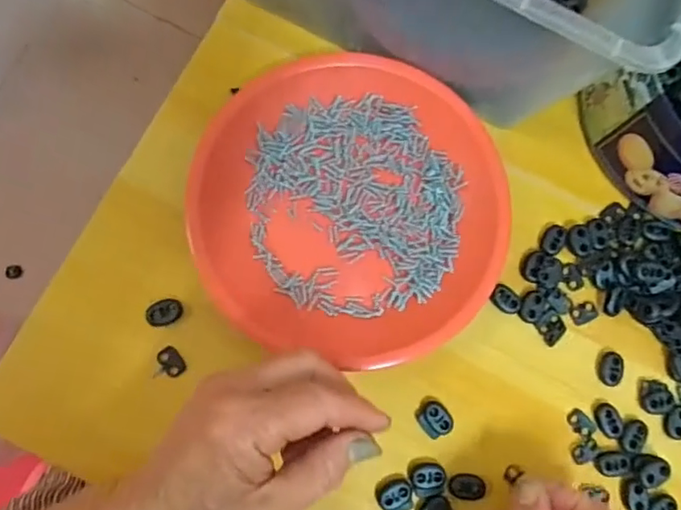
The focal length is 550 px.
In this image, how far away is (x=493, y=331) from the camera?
361 millimetres

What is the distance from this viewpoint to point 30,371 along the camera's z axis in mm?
322

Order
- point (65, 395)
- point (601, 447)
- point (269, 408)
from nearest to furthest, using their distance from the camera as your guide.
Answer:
point (269, 408)
point (65, 395)
point (601, 447)

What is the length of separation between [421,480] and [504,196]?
18.1 cm

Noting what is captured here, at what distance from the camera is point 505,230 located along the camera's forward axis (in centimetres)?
34.4

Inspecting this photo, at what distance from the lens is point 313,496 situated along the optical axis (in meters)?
0.253

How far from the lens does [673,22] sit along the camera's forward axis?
25.2cm

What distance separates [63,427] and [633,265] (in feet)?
1.185

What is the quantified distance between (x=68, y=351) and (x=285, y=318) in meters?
0.129

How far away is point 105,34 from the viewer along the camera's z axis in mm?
892

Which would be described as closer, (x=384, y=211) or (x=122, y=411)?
(x=122, y=411)

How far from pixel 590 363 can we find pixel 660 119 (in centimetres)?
15.7

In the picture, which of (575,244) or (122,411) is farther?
(575,244)

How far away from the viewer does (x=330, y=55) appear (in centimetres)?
36.6

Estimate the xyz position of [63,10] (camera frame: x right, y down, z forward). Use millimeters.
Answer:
(-422, -372, 843)

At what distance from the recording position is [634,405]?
36.0 centimetres

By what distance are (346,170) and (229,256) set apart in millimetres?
95

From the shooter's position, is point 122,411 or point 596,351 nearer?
point 122,411

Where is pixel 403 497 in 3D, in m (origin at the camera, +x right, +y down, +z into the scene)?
(0.038, 0.146, 0.333)

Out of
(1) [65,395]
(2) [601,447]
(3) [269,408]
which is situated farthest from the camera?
(2) [601,447]

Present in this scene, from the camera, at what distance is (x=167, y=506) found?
0.233 m

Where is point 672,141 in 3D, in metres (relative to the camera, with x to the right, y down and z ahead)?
(0.195, -0.067, 0.326)

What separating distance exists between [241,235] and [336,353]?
0.309 feet
